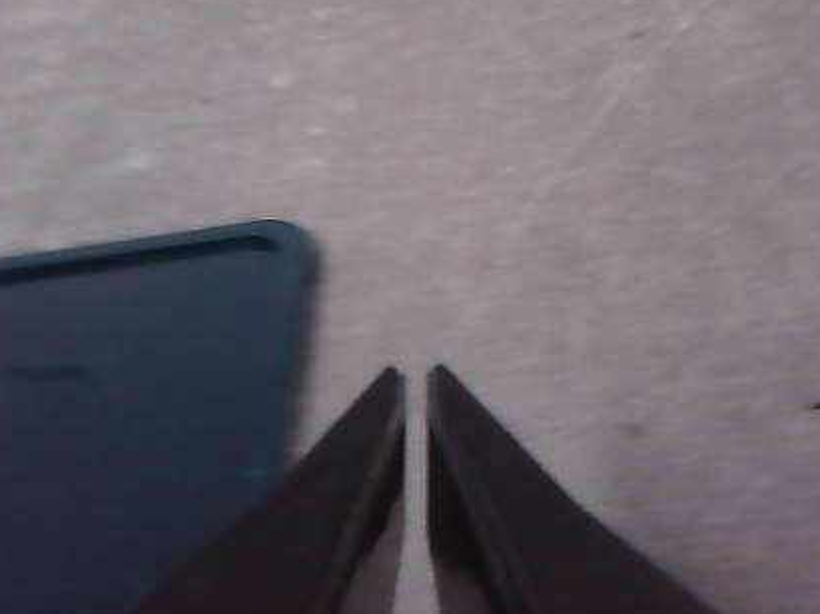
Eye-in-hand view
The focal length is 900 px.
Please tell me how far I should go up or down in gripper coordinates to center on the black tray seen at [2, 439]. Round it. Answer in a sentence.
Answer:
In the gripper's frame, the vertical correction needed to align with the black tray seen at [2, 439] is 11 cm down.
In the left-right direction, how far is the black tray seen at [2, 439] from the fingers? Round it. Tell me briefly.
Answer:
13 cm left to line up with the black tray.
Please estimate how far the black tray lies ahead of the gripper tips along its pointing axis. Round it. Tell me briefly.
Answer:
About 14 cm.
